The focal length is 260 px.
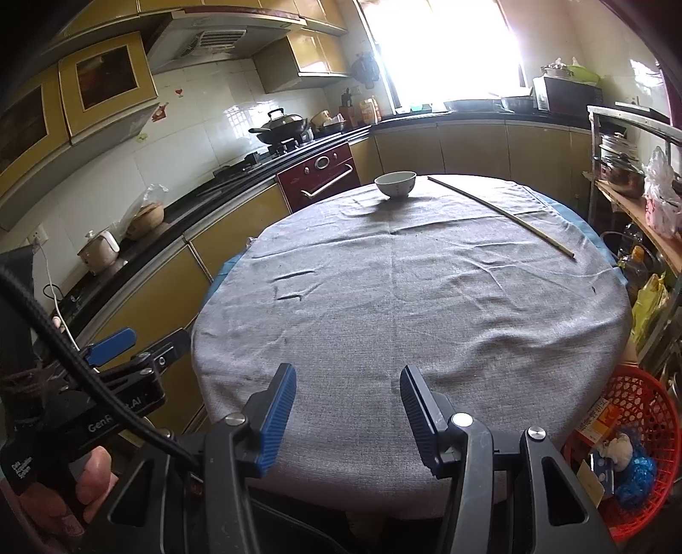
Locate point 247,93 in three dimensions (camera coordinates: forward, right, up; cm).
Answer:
(120.8, -62.7, 132.8)

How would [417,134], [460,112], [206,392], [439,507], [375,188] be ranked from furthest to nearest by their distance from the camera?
[417,134], [460,112], [375,188], [206,392], [439,507]

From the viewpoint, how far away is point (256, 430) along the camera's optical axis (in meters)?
0.077

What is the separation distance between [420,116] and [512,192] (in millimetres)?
1149

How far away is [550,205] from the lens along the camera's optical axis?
1.473 ft

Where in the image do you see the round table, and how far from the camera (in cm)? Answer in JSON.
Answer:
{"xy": [408, 298], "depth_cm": 36.0}

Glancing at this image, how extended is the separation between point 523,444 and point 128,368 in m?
0.186

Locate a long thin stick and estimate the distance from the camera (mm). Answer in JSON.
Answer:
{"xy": [509, 215], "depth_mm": 452}

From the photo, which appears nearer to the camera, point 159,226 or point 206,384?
point 206,384

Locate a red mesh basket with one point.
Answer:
(630, 431)

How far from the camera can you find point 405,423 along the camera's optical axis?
22.8 cm

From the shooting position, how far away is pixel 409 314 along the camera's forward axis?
337 mm

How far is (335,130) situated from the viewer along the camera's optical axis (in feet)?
5.533

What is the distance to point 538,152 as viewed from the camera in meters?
1.027

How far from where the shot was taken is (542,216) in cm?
42.1

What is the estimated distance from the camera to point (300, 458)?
0.739ft

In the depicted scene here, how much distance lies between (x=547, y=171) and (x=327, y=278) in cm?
154.1

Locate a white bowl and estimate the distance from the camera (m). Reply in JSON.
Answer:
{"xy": [395, 183], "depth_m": 0.617}

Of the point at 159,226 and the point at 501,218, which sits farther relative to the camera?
the point at 159,226

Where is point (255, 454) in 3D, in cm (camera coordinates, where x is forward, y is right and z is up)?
(6.9, -2.9, -4.9)

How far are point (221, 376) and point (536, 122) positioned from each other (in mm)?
1798
